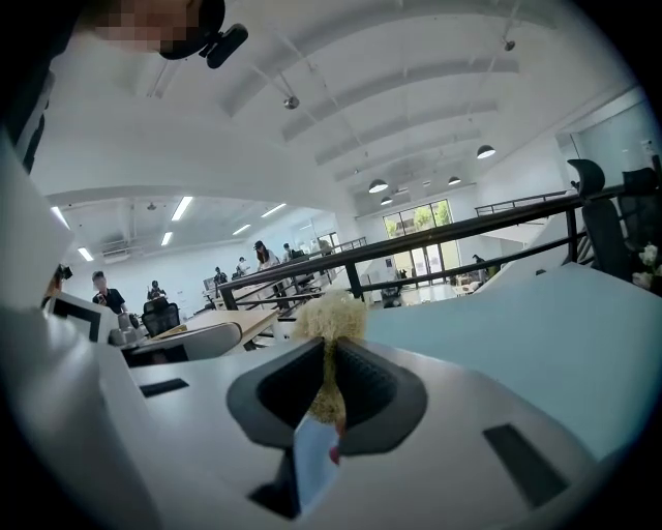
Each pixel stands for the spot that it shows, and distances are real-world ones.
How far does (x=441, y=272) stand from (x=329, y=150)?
4806 millimetres

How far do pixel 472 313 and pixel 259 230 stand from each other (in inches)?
274.79

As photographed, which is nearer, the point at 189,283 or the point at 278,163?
the point at 278,163

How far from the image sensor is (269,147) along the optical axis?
273.0 centimetres

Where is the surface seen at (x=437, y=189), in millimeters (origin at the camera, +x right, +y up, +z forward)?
(4668, 3026, 5760)

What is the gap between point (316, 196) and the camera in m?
4.256

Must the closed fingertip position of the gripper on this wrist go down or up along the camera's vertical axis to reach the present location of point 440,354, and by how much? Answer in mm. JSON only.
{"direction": "down", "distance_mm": 187}

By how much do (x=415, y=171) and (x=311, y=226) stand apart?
493.9 cm

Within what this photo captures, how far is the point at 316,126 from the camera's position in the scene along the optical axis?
296.2 cm

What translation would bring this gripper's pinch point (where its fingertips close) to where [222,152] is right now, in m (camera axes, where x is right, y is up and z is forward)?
(-1.599, 1.606, 1.622)

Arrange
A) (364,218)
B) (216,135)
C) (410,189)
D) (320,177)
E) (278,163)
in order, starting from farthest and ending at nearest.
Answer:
1. (364,218)
2. (410,189)
3. (320,177)
4. (278,163)
5. (216,135)

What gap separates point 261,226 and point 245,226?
0.671 metres

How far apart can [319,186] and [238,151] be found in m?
2.833

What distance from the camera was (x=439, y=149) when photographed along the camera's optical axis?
447.5 centimetres

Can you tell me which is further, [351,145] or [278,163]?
[351,145]

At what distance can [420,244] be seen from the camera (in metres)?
0.708

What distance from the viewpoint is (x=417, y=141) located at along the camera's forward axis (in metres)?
4.034

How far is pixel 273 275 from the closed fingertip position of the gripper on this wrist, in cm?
113.3

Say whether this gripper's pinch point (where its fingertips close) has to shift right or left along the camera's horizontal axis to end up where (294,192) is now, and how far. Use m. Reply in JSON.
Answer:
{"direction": "left", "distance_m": 0.861}

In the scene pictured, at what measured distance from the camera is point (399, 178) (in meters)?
5.929

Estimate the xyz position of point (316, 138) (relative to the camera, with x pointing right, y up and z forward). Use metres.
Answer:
(-0.411, 3.098, 3.394)

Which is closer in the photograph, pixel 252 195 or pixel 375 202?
pixel 252 195

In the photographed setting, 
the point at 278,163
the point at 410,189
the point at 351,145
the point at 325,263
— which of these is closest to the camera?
the point at 325,263

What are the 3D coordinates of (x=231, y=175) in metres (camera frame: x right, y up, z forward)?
(-1.469, 1.205, 1.860)

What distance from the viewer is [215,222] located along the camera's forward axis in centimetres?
525.9

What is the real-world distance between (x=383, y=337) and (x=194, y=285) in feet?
21.874

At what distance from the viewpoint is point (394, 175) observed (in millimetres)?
5946
